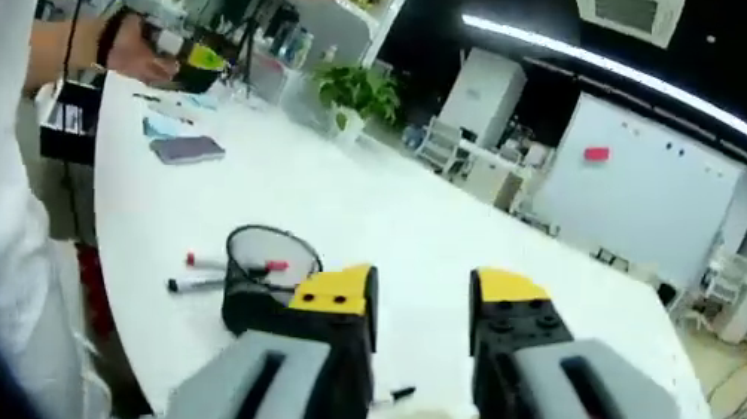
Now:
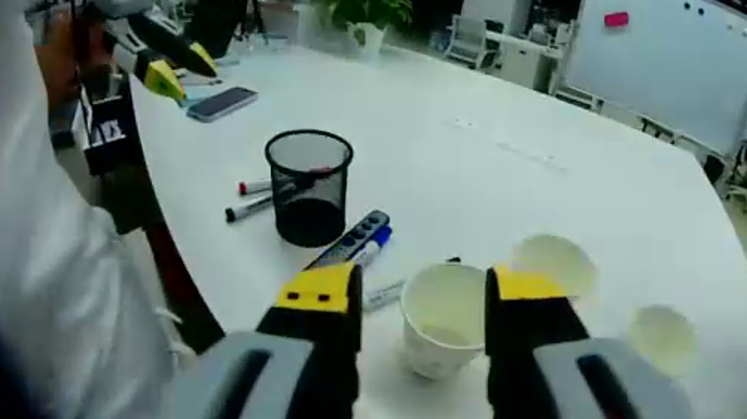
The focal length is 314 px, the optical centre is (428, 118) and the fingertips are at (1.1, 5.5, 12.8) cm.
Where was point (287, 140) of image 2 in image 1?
[250, 231]
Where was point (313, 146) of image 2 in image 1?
[274, 238]
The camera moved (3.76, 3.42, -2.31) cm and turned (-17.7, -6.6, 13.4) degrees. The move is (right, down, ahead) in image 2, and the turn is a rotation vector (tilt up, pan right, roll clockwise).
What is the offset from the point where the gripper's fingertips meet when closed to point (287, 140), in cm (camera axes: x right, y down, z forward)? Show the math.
Same point in image 1: (250, 231)
Lens distortion: too large to triangulate
Depth: about 31.6 cm
Right of the camera: about -15.2 cm
Down from the camera: about 2.4 cm
Offset = (right, down, depth) - fingertips = (-15.2, 2.4, 31.6) - (1.1, 5.5, 12.8) = (-16.3, -3.1, 18.8) cm
Between the fingers? no
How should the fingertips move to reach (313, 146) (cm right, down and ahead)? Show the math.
Same point in image 1: (274, 238)
Lens distortion: too large to triangulate
Depth: about 33.6 cm
Right of the camera: about -12.9 cm
Down from the camera: about 3.2 cm
Offset = (right, down, depth) - fingertips = (-12.9, 3.2, 33.6) - (1.1, 5.5, 12.8) = (-14.0, -2.3, 20.8) cm
Between the fingers? no
